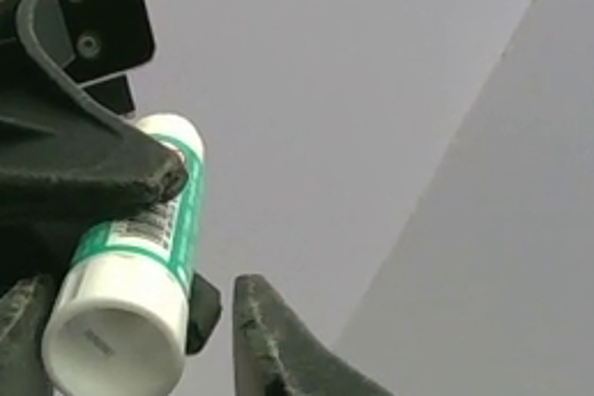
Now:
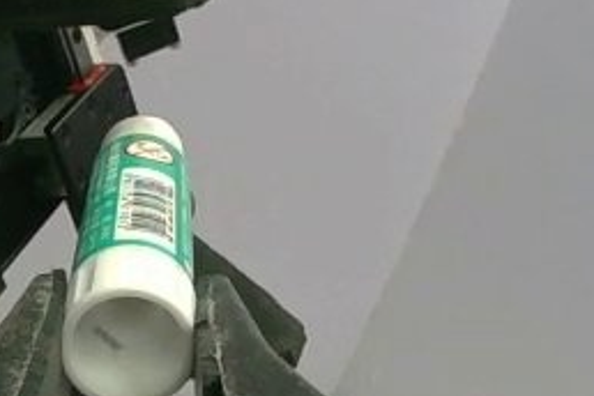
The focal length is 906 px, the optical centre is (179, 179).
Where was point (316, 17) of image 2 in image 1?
[293, 71]
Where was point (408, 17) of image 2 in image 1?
[385, 81]
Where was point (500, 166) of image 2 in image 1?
[460, 240]
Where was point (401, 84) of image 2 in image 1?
[371, 146]
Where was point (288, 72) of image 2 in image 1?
[260, 123]
